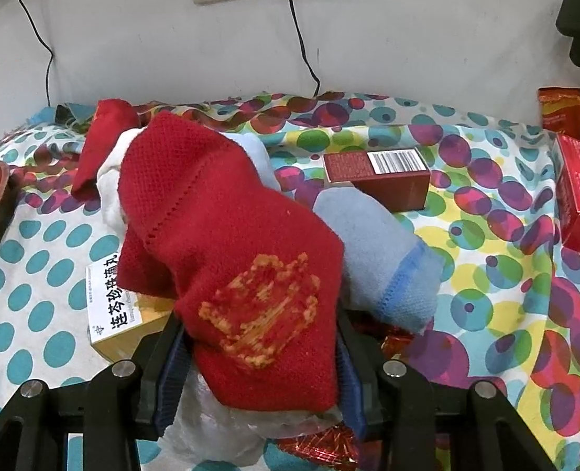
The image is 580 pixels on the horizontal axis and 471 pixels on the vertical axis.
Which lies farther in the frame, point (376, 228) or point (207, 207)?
point (376, 228)

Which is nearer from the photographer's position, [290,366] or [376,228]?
[290,366]

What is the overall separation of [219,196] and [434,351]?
11.5 cm

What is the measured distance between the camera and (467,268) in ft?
0.519

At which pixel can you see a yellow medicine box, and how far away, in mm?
(116,309), 126 mm

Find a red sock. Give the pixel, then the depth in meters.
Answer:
[237,257], 0.085 meters

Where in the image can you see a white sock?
(115, 189)

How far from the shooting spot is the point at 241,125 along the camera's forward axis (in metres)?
0.263

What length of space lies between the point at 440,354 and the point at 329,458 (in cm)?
6.8

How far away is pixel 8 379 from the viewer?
12.4cm

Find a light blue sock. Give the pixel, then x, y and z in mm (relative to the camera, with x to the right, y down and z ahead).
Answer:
(384, 267), at (37, 12, 122)

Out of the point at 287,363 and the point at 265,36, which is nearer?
the point at 287,363

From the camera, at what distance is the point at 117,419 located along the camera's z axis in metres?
0.053

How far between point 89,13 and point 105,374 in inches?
16.35

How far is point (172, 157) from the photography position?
0.306 feet

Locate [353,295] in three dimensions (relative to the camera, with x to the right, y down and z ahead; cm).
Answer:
(2.6, 2.4, 12.6)

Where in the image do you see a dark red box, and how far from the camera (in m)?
[379, 179], 0.173 m

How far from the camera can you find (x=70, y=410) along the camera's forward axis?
2.24 inches

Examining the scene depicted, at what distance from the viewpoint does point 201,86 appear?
32.8 centimetres

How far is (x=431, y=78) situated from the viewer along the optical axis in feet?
0.870

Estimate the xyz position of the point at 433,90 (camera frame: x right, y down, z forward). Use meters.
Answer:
(0.144, -0.140, 0.273)

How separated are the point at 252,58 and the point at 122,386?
31.7 centimetres

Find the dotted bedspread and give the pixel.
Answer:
(520, 288)
